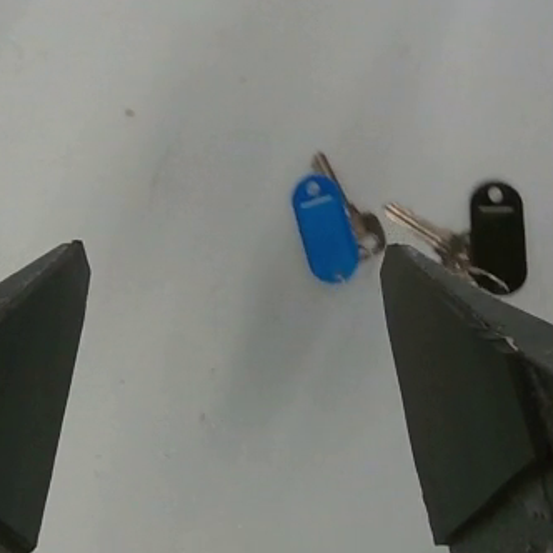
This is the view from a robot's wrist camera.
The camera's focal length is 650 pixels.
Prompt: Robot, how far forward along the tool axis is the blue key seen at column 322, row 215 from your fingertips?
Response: 8.8 cm.

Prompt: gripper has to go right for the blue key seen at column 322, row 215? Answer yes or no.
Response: Yes.

